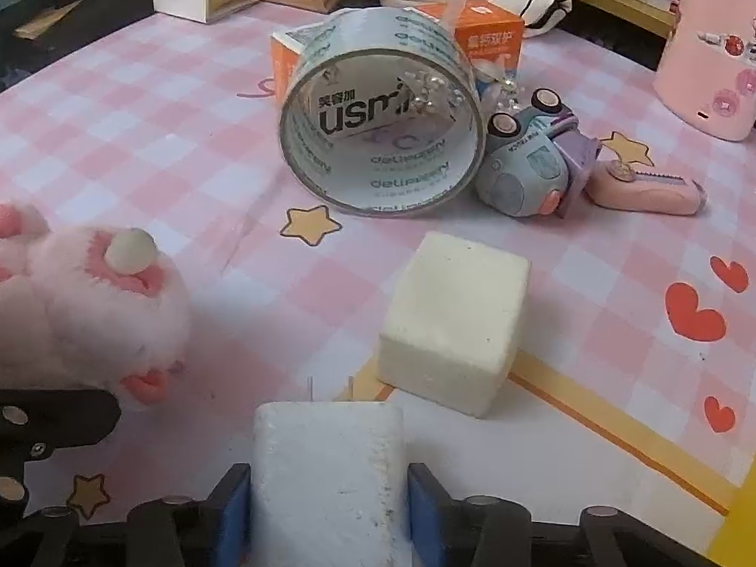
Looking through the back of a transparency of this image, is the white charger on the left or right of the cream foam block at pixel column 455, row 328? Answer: Right
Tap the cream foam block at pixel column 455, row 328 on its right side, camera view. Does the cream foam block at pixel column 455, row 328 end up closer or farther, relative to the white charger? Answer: Closer
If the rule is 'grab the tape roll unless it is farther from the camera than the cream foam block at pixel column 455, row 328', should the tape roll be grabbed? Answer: No
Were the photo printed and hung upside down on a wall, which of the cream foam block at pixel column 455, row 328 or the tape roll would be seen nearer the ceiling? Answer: The cream foam block
